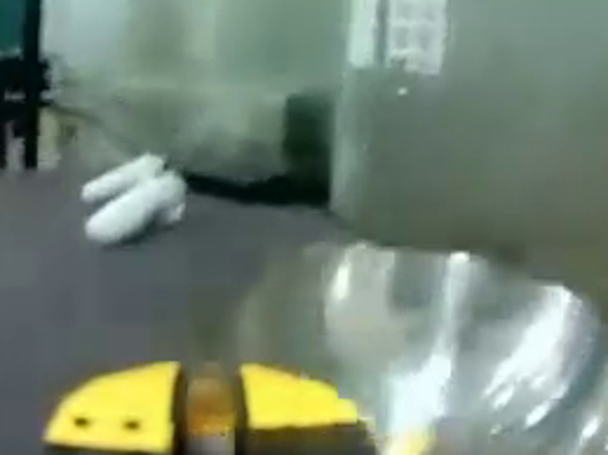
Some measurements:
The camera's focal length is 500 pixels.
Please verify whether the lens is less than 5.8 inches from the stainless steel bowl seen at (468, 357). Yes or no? no
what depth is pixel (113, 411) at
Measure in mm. The depth is 87 millimetres.
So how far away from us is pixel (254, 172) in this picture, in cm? About 73.7 centimetres.
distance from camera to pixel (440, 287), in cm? It's about 27.6 centimetres away.
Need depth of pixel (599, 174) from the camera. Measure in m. Roughly 0.427 metres.
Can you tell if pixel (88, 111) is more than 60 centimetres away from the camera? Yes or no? yes
